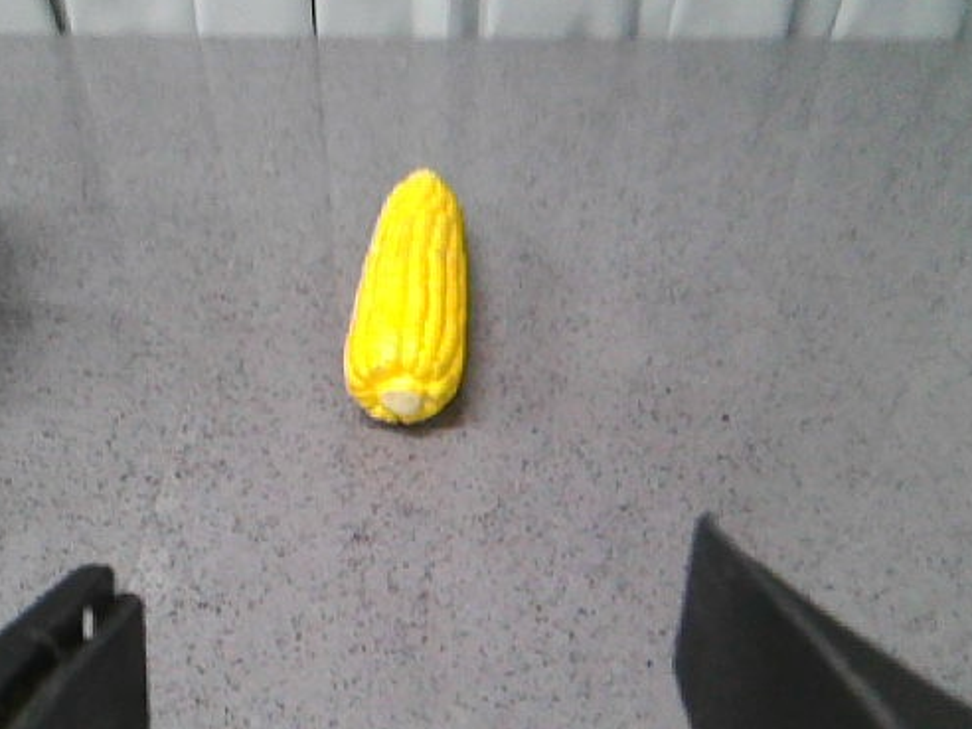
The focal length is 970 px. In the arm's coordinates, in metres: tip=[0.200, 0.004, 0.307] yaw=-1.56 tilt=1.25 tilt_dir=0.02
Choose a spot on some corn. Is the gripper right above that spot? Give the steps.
Corn: at (411, 297)
Spot straight below the gripper: below the image
Gap right in the image ≈ -0.002 m
Gap up in the image ≈ 0.272 m
Image right, in the arm's axes = (cos(yaw), sin(yaw)) = (cos(-1.56), sin(-1.56)) = (0.011, -1.000)
Image up, in the arm's axes = (-sin(yaw), cos(yaw)) = (1.000, 0.011)
Move = gap right × image right + gap up × image up = -0.002 × (0.011, -1.000) + 0.272 × (1.000, 0.011) = (0.272, 0.005) m
Target = tip + move = (0.200, 0.004) + (0.272, 0.005) = (0.472, 0.009) m
Distance to move = √(0.272² + 0.005²) = 0.272 m
Lined up (within 0.02 m)? 0.272 ≥ 0.02, so no
